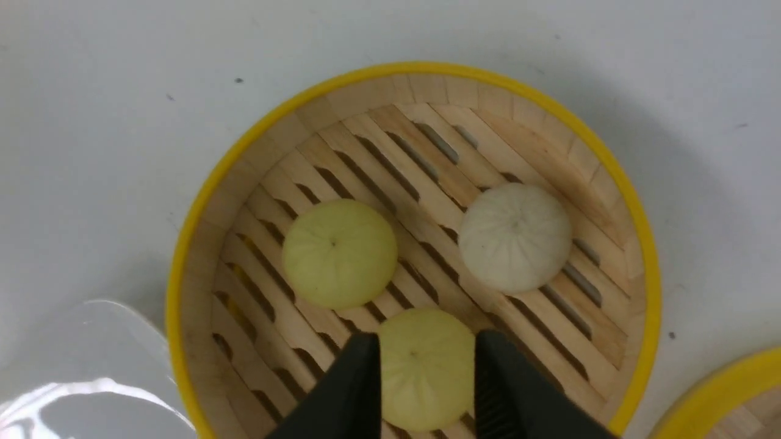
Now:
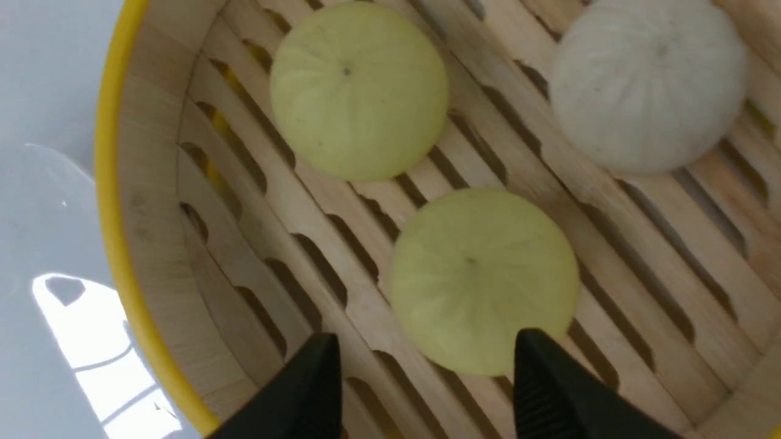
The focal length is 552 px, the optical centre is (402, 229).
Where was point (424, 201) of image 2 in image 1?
[384, 318]
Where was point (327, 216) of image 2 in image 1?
[318, 334]
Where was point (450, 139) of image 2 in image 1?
[400, 276]
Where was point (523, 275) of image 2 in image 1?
[448, 362]
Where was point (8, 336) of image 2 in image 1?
out of view
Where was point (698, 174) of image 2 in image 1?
[557, 289]
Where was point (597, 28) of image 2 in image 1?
[478, 210]
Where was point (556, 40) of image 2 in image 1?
[463, 212]
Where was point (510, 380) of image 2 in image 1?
out of view
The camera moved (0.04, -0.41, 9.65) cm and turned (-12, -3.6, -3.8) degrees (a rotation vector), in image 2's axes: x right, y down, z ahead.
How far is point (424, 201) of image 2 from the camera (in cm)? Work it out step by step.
Same point in image 1: (384, 318)
Lens distortion: small
Without the rotation = (384, 318) rotated by (12, 3.6, 3.8) degrees = (417, 201)
Parallax in x = 417 - 424 = -7 px, too small to triangulate
Depth by eye ~ 19.1 cm
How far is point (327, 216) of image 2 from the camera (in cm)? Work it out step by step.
Same point in image 1: (318, 334)
Lens distortion: small
Without the rotation = (318, 334) rotated by (12, 3.6, 3.8) degrees = (352, 212)
Parallax in x = 352 - 327 = 25 px
Pixels from centre = 352 - 402 = -50 px
Depth = (focal length * move right - pixels from centre * move ahead) / parallax = (552 * 0.04 - (-50) * 9.65) / 25 = (22.08 - (-482.5)) / 25 = 504.58 / 25 = 20.2 cm
